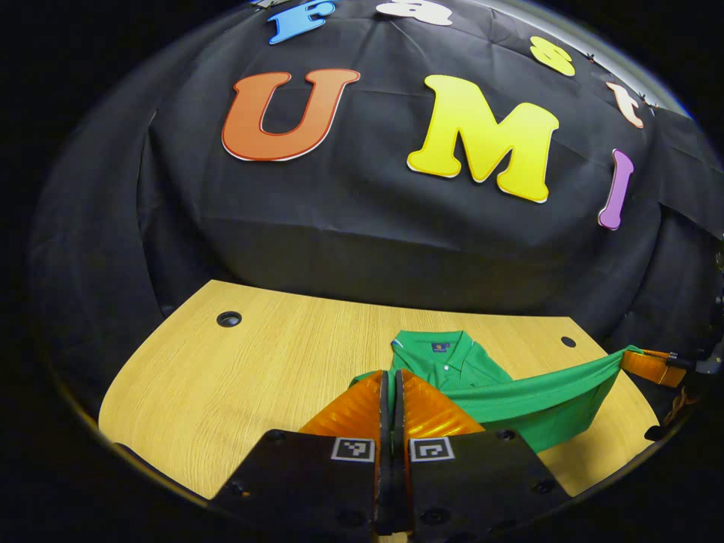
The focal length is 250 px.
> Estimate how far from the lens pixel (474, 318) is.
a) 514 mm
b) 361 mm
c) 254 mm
a
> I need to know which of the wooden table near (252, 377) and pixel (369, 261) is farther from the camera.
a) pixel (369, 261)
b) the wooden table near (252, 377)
a
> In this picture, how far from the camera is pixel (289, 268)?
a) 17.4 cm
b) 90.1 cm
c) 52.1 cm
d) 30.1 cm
c
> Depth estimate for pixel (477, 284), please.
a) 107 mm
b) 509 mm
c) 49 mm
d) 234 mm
b
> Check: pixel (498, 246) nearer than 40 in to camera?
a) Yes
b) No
a
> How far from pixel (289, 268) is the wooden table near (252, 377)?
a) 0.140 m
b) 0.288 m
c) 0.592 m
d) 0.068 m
b
